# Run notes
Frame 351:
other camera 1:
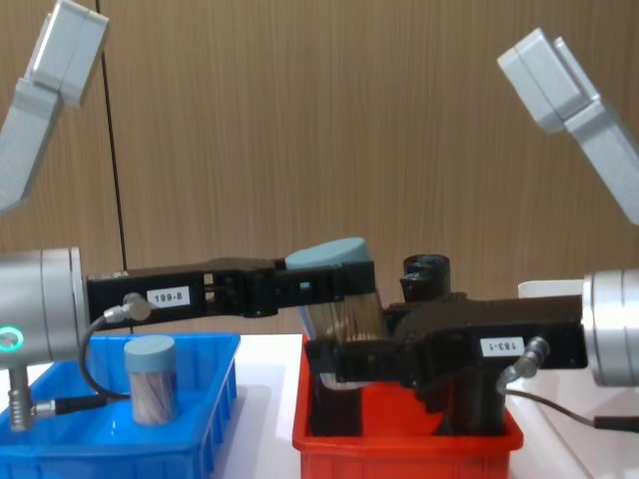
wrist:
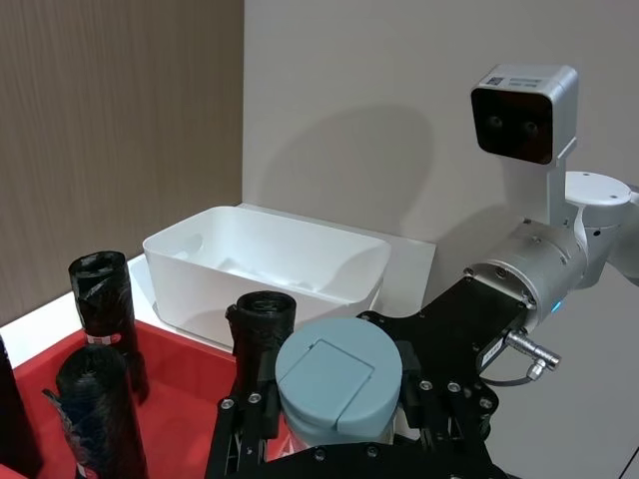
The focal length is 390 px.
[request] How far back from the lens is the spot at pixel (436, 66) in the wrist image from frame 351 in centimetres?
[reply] Roughly 75 cm.
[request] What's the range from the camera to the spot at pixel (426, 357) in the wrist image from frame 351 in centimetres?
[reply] The camera is 21 cm from the spot at pixel (426, 357) in the wrist image from frame 351.
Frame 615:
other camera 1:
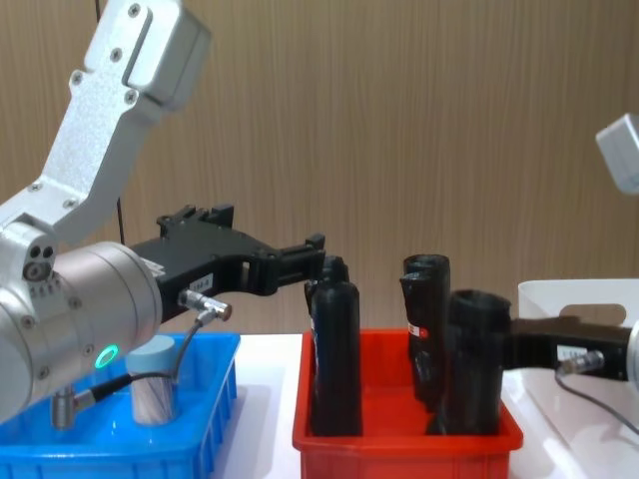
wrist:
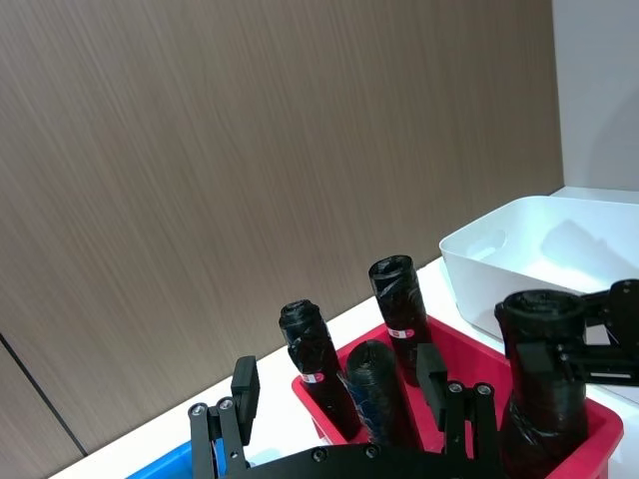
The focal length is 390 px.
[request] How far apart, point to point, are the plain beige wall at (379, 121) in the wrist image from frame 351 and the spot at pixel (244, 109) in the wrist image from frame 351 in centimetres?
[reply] Estimated: 33 cm.
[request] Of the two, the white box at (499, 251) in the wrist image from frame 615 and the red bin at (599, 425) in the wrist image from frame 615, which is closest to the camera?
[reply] I'd say the red bin.
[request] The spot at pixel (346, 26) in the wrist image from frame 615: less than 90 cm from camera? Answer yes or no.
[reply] Yes.
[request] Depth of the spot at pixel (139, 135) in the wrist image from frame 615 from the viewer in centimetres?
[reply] The spot at pixel (139, 135) in the wrist image from frame 615 sits about 47 cm away.
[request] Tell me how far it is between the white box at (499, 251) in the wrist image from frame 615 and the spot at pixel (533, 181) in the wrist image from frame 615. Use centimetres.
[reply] About 34 cm.
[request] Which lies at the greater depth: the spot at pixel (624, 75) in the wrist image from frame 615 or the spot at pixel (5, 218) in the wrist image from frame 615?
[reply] The farther one is the spot at pixel (624, 75) in the wrist image from frame 615.
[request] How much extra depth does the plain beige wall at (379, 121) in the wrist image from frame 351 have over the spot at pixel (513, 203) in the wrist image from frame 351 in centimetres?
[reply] 58 cm, approximately.
